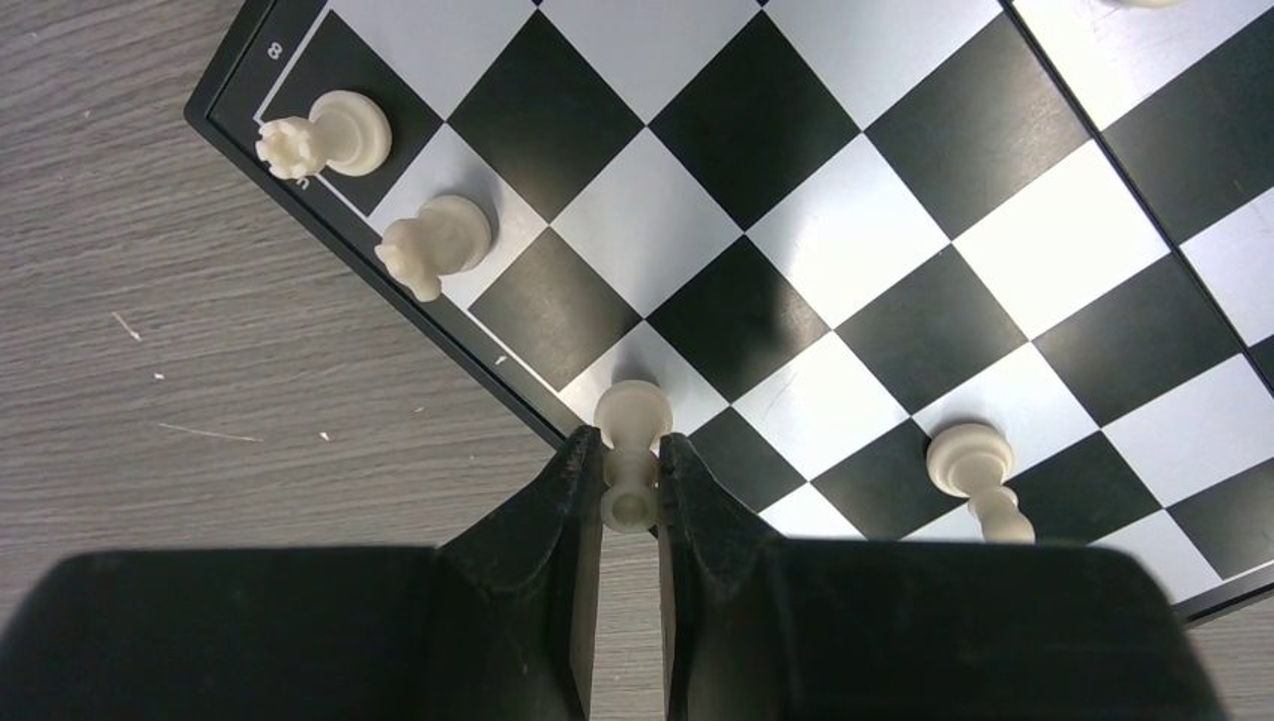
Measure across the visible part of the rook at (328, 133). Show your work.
Physical size ≈ 2.7 cm
Edge pixels: (261, 137), (390, 131)
Size in pixels = sqrt((390 - 261)^2 + (137 - 131)^2) = 129 px
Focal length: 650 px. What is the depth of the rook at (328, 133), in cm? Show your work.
Depth = focal length * physical size / size in pixels = 650 * 2.7 / 129 = 13.6 cm
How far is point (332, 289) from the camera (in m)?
0.184
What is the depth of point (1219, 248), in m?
0.134
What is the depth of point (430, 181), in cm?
14.9
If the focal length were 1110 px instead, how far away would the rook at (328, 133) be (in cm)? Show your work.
Depth = focal length * physical size / size in pixels = 1110 * 2.7 / 129 = 23.2 cm
